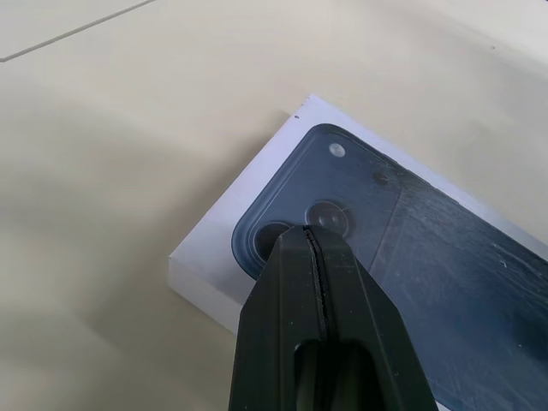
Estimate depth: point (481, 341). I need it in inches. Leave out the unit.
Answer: 4.4
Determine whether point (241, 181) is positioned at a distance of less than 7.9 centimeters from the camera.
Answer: nope
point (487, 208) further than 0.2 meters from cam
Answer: nope
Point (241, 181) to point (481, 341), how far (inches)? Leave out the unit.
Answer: 3.8
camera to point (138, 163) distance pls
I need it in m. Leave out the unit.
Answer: 0.134
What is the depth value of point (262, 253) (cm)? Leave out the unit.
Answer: 10.0
